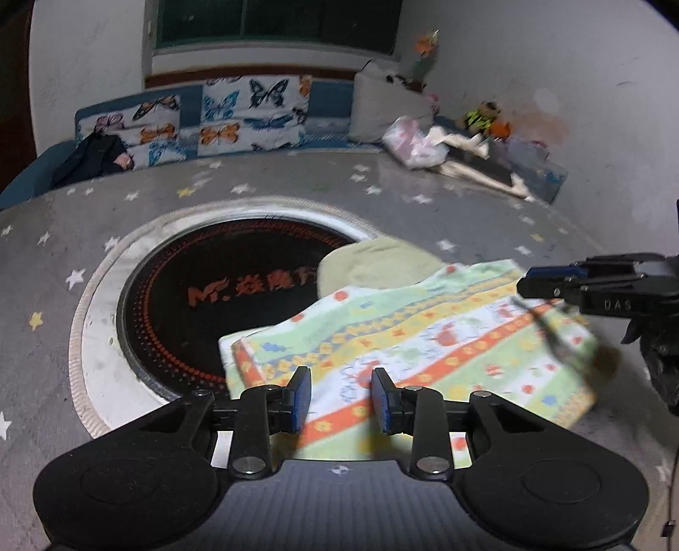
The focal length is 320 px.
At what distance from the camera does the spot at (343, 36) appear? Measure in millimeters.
It's roughly 2030 mm from the lens.
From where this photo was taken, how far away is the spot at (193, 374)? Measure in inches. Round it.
Approximately 7 in.
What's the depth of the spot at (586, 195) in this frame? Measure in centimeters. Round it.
Close to 124 cm.
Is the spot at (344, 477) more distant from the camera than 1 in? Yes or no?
Yes
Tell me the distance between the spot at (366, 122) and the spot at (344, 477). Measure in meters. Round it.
Around 1.95 m, point to point.
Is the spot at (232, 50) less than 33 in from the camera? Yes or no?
No
